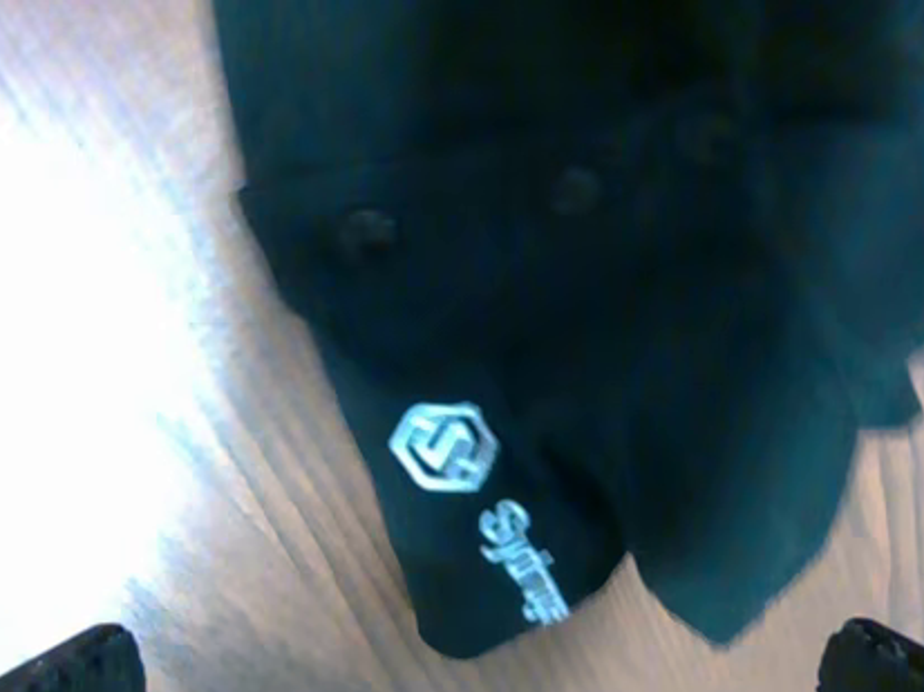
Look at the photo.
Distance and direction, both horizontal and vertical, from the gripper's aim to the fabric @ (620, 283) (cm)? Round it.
Right 3 centimeters; up 2 centimeters
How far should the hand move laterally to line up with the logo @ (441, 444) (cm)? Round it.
Left 1 centimeter
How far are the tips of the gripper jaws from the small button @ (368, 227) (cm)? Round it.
11 centimeters
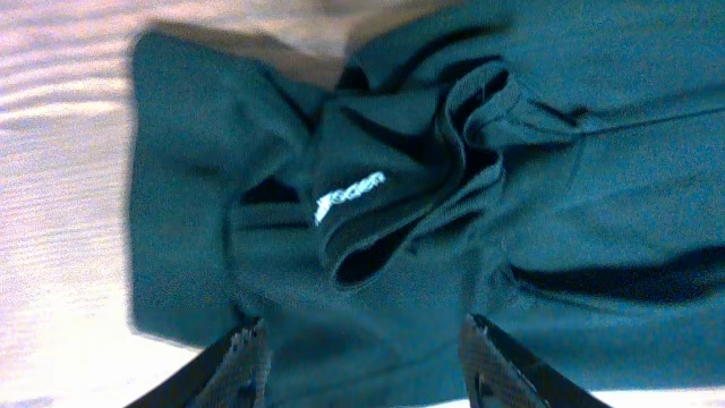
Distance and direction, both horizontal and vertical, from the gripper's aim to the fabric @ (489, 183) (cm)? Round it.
Right 6 centimeters; up 1 centimeter
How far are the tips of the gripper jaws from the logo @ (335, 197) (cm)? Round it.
9 centimeters
